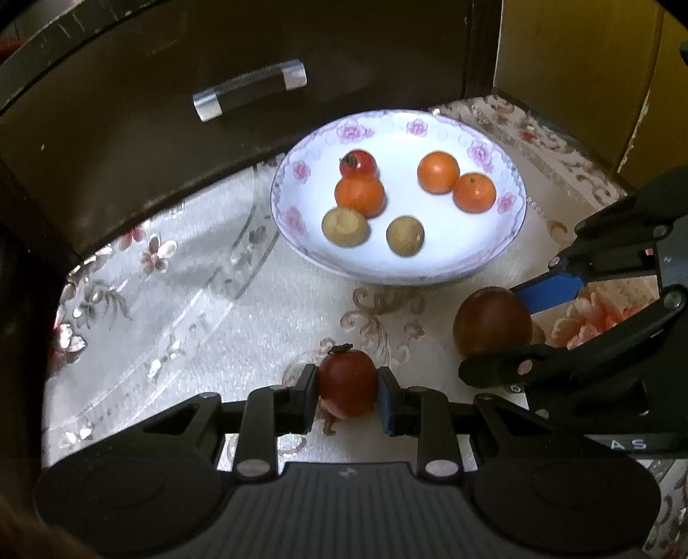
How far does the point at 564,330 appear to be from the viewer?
17.6 centimetres

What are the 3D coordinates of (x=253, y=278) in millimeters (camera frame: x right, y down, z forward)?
(-66, -14, 221)

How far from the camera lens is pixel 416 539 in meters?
0.039

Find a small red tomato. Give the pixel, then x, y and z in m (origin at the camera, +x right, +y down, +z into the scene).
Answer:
(347, 382), at (0.000, 0.038, 0.142)

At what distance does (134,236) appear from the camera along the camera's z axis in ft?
0.816

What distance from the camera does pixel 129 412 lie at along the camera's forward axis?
175 mm

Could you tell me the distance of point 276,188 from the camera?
219 millimetres

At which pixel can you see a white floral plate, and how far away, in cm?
(459, 240), 20.9 cm

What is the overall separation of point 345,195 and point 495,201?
0.367 ft

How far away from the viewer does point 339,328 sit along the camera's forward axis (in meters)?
0.198

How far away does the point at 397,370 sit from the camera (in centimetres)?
18.2

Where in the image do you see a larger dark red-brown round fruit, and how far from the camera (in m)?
(492, 320), 0.142 m

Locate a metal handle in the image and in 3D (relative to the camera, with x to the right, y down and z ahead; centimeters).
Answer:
[249,90], at (-7.5, -16.0, 20.0)

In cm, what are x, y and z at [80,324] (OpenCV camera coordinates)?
(-23.9, 2.3, 21.3)

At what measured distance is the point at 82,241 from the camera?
9.30 inches

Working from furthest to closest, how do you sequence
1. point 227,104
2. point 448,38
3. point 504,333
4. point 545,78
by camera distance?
point 545,78 → point 448,38 → point 227,104 → point 504,333

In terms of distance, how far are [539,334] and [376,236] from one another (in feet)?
0.422

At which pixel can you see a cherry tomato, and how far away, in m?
(357,164), 0.222 m

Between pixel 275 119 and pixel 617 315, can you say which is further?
pixel 275 119

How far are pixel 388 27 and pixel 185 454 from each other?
322 mm

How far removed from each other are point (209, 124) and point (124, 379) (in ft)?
0.702

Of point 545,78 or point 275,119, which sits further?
point 545,78

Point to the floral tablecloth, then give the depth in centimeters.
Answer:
[194, 301], 21.6 centimeters
